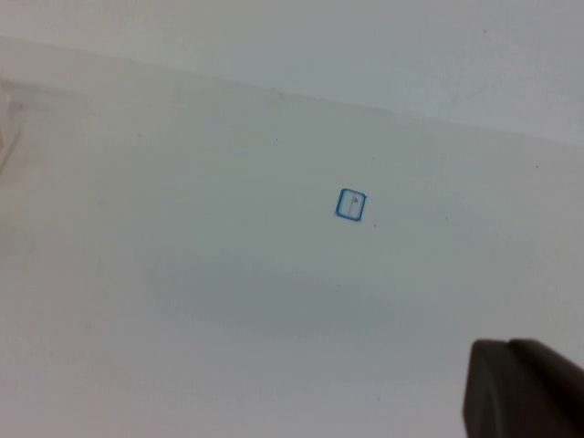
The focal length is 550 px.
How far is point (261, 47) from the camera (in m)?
0.56
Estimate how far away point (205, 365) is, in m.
0.41
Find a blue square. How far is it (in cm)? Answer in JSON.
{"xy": [351, 200], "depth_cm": 52.9}
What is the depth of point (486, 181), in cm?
57.7
